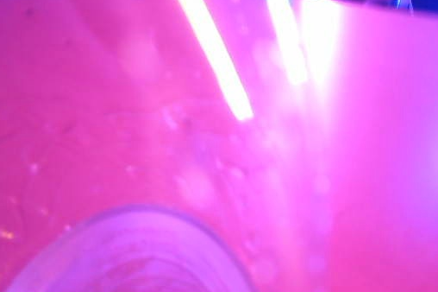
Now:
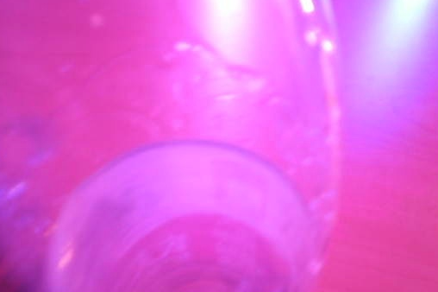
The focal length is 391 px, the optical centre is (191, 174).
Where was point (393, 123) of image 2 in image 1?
[409, 262]
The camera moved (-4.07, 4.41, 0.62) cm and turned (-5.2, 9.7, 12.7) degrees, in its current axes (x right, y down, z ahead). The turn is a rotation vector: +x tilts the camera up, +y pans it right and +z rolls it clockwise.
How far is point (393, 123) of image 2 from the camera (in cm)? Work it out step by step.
Same point in image 1: (409, 262)
Lens distortion: small
Corrected for the turn = (409, 262) rotated by (5.2, -9.7, -12.7) degrees = (336, 182)
Parallax in y = 182 - 123 = 59 px
Pixels from centre = 182 - 174 = 8 px
Depth = (focal length * move down - pixels from centre * move ahead) / parallax = (391 * 4.41 - 8 * 0.62) / 59 = (1724.31 - 4.96) / 59 = 1719.35 / 59 = 29.1 cm
